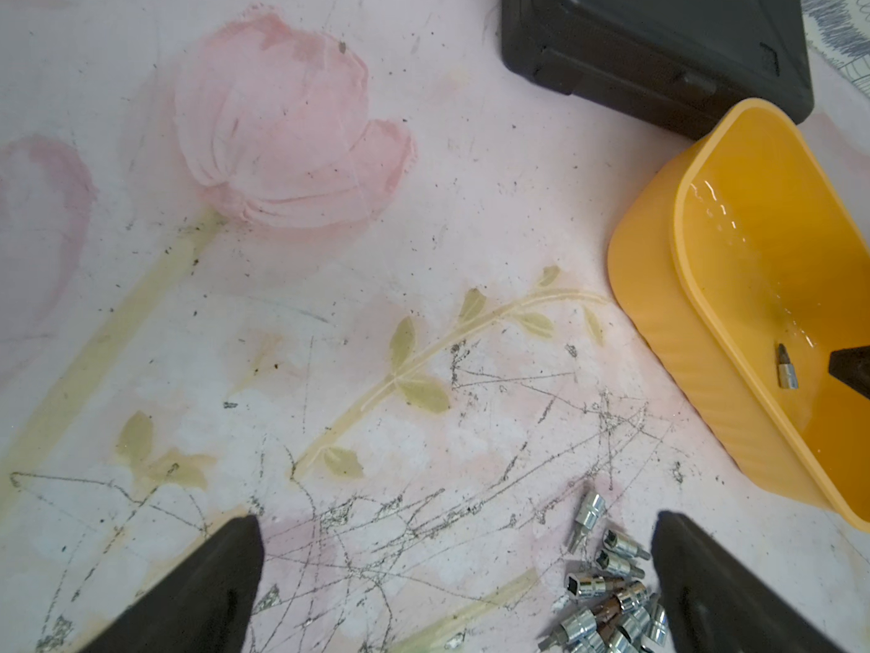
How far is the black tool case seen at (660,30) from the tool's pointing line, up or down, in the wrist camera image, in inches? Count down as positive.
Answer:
-4.4
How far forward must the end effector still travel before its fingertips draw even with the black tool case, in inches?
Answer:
8.4
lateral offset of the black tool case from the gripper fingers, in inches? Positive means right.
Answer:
4.5
